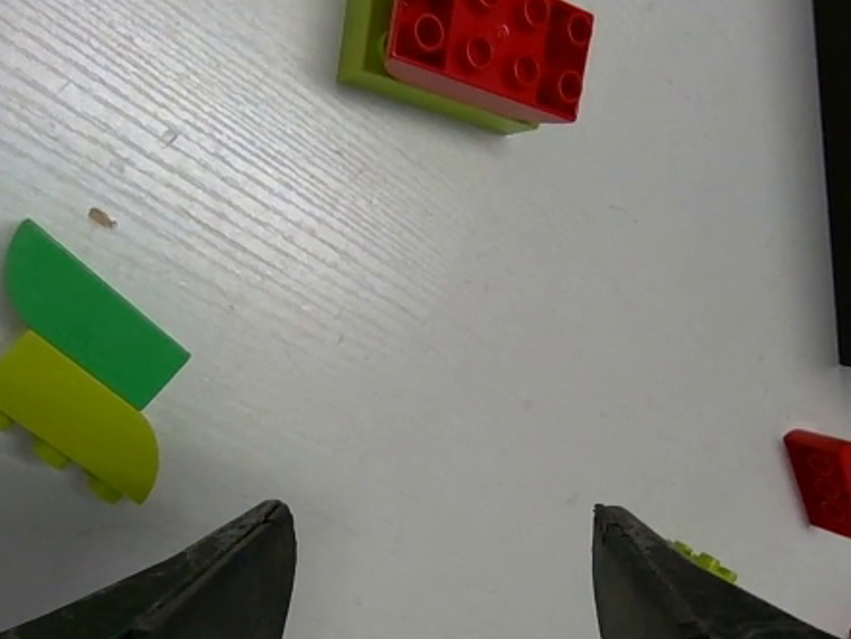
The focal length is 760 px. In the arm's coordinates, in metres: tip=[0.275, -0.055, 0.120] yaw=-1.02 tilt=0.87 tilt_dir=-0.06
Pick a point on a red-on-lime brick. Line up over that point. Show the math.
Red-on-lime brick: pixel (471, 39)
Spot straight below the gripper: (258, 428)
Offset right in the picture: about 0.049 m
Offset up in the picture: about 0.110 m
Picture right, in the arm's axes = (cos(yaw), sin(yaw)) = (cos(-1.02), sin(-1.02)) = (0.523, -0.852)
Picture up, in the arm's axes = (-sin(yaw), cos(yaw)) = (0.852, 0.523)
Move = offset right * picture right + offset up * picture up = 0.049 * (0.523, -0.852) + 0.110 * (0.852, 0.523) = (0.119, 0.016) m
New position = tip + move = (0.275, -0.055) + (0.119, 0.016) = (0.394, -0.039) m
Length of the move = sqrt(0.119^2 + 0.016^2) = 0.120 m
Already lined up (within 0.02 m)? 0.120 >= 0.02, so no
